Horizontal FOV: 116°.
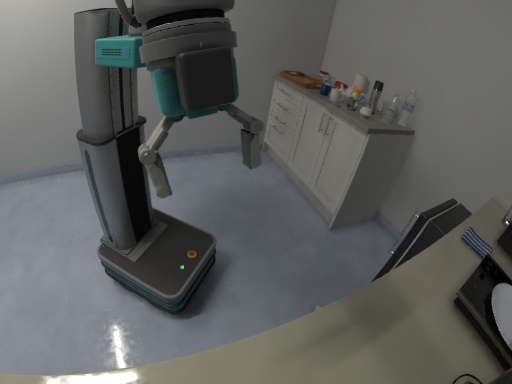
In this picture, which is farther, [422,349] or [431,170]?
[431,170]

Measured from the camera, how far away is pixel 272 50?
7.232 ft

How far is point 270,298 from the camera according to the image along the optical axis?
142.8 centimetres

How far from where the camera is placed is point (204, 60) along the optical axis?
12.9 cm

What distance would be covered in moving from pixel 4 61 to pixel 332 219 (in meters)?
3.142

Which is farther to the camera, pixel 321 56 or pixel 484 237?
pixel 321 56

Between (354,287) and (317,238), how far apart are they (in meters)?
0.490

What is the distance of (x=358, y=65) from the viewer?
2.066 m

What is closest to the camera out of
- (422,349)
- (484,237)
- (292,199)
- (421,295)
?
(422,349)

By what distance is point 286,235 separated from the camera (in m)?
1.876

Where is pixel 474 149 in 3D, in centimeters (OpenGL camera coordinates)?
(148.8, 28.9, -125.4)

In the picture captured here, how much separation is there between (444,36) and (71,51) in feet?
9.417

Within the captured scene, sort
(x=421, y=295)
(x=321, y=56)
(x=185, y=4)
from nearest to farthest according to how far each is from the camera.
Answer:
(x=185, y=4) < (x=421, y=295) < (x=321, y=56)

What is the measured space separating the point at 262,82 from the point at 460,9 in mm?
1947

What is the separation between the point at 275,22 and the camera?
2.023 meters

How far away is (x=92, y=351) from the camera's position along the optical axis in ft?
3.077

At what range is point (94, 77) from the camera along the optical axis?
2.251 feet

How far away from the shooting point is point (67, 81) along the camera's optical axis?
1567mm

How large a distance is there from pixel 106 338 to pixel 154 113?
187.1cm

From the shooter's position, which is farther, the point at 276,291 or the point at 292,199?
the point at 292,199

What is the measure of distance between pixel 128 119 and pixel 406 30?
2.095 meters

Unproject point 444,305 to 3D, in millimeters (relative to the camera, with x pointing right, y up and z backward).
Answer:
(532, -320, -524)

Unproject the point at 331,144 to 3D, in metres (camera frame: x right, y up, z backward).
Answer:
(0.569, 0.358, -1.827)
